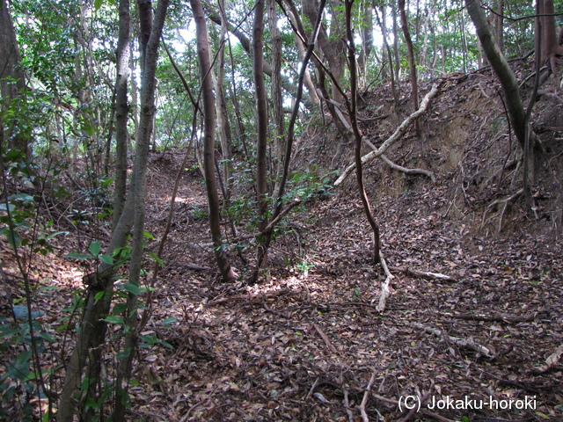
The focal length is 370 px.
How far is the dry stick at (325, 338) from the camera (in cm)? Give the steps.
Opposite edges: (313, 324), (336, 353)
Real size ≈ 34.6 cm
Size in pixels = sqrt((336 - 313)^2 + (353 - 324)^2) = 37 px
Distance = focal length * real size / size in pixels = 370 * 34.6 / 37 = 346.0 cm
